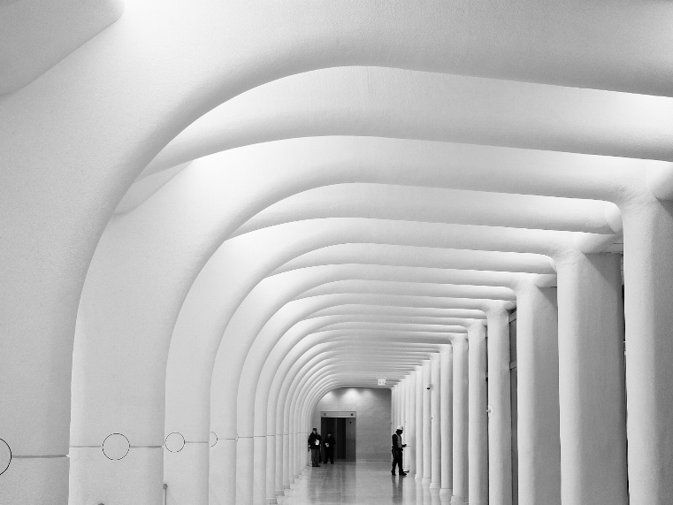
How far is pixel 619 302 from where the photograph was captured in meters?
13.3

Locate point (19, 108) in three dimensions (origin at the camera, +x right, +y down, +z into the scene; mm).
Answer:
(-1976, -897, 5907)

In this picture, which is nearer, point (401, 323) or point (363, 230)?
point (363, 230)

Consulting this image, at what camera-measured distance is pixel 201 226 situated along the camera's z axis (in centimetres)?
1014

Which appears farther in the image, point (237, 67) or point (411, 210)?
point (411, 210)

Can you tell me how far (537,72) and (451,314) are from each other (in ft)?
50.4

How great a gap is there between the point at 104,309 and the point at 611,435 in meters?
7.28

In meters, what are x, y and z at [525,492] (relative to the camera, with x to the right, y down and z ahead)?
(3.21, 4.07, 16.09)

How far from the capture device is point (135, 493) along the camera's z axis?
9.30m

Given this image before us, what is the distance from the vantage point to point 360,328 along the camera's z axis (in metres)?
25.1

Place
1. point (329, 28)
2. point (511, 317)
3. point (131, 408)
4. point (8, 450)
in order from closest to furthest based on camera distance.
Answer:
point (8, 450)
point (329, 28)
point (131, 408)
point (511, 317)

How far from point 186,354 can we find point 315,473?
1111 inches

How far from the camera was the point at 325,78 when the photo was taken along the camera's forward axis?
8.27m

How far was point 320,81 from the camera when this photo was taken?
8235 millimetres

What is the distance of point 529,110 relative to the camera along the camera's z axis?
8676mm

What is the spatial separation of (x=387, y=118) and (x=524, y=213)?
4561mm

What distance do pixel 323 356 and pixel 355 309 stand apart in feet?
36.9

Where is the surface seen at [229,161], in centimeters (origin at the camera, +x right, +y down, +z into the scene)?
(-119, -101, 1051)

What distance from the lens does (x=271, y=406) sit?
25.2 metres

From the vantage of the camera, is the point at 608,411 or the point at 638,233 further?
the point at 608,411

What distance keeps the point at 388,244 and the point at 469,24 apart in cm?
820

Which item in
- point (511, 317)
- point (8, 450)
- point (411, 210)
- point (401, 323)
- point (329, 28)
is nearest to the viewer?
point (8, 450)

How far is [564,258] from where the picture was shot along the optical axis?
13.7 metres
